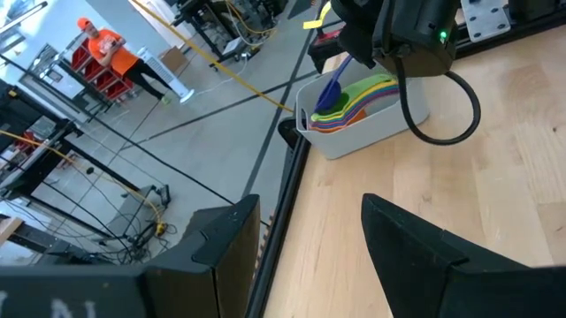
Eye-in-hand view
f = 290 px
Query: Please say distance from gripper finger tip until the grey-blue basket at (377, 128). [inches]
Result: About 14.0 in.
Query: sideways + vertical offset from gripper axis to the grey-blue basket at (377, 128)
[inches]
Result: 5.0 in right, 1.8 in down.
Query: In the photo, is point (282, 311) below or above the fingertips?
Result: Below.
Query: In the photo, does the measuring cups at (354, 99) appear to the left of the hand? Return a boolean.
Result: False
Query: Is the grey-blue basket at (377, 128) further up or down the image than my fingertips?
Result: Up.
